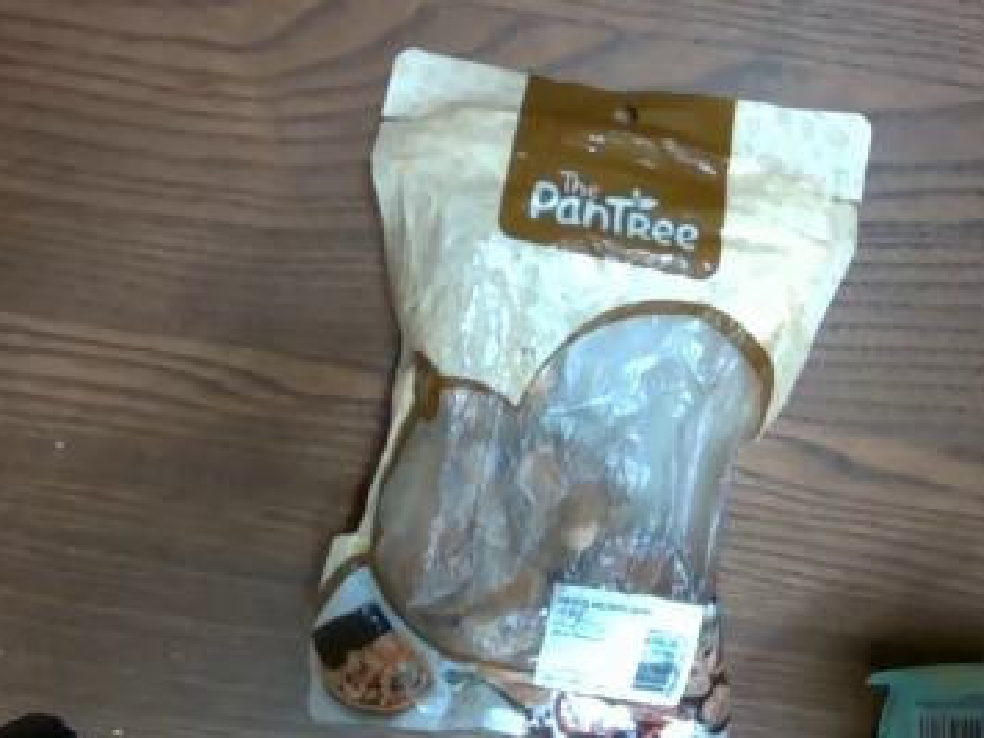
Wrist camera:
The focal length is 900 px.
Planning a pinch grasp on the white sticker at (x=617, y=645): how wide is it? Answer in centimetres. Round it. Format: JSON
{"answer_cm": 5}
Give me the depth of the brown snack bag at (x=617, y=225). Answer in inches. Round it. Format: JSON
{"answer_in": 11}
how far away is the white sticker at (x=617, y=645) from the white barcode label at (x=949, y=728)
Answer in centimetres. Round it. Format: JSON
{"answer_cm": 12}
